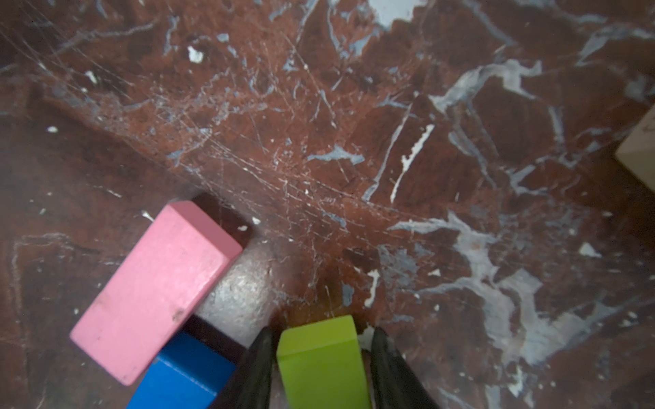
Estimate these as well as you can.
The loose pink block seen at column 159, row 290 sits 8.2cm from the camera.
In this image, the depth of the green cube seen at column 322, row 361 is roughly 8.2cm.
The z-distance from the camera to the blue cube seen at column 184, row 375 is 8.3cm.
The actual distance between the green cube seen at column 322, row 361 and the blue cube seen at column 184, row 375 is close to 5.0cm.
From the viewpoint of this photo, the point at column 368, row 183 is 9.2cm away.
The actual distance between the point at column 530, row 57 and the loose pink block seen at column 159, row 290 is close to 15.8cm.
Taking depth into account, the point at column 189, row 114 and the point at column 166, row 74 are 1.7cm apart.
Judging by eye, the point at column 166, row 74 is 9.1cm from the camera.
